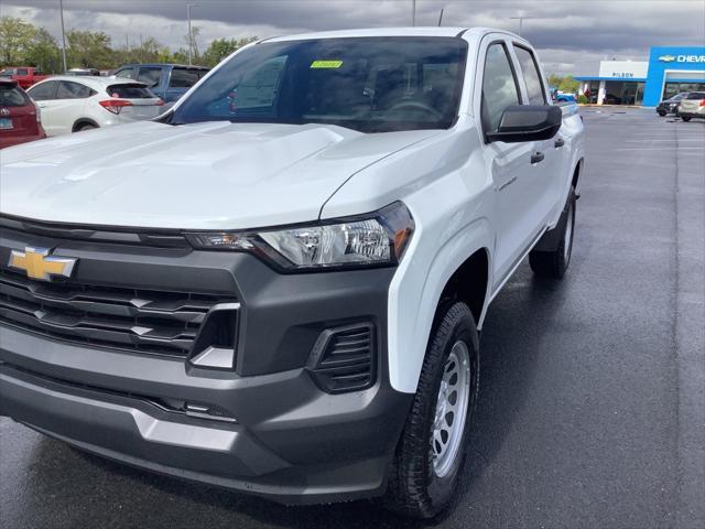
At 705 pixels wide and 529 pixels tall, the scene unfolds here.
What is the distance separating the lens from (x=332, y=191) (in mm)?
2117

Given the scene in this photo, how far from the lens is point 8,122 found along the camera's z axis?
9.18 meters

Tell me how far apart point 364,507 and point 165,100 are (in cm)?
1473

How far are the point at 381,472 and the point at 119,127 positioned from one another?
2.35 meters

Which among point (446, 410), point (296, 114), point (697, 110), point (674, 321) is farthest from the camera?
point (697, 110)

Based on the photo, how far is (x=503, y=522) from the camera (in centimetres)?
271

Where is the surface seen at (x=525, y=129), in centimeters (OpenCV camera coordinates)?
(80, -62, 311)

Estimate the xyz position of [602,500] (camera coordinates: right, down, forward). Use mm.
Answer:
(1043, 987, 2838)

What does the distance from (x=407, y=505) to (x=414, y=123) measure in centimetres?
173

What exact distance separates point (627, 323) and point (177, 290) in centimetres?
392

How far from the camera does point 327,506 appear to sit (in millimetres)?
2816

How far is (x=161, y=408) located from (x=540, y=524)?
158 cm

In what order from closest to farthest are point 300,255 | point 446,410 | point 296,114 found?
1. point 300,255
2. point 446,410
3. point 296,114

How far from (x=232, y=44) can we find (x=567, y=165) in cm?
7114

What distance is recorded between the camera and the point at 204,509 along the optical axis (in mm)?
2811

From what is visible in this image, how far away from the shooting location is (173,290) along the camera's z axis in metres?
2.02

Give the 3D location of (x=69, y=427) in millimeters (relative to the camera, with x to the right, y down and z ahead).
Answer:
(-914, 526, 2197)

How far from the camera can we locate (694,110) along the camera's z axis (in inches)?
1350

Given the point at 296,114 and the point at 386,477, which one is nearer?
the point at 386,477

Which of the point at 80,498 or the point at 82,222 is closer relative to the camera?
the point at 82,222

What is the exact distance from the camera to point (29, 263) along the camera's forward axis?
7.23 ft

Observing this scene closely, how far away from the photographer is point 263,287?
1969 mm

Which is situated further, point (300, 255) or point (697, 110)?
point (697, 110)
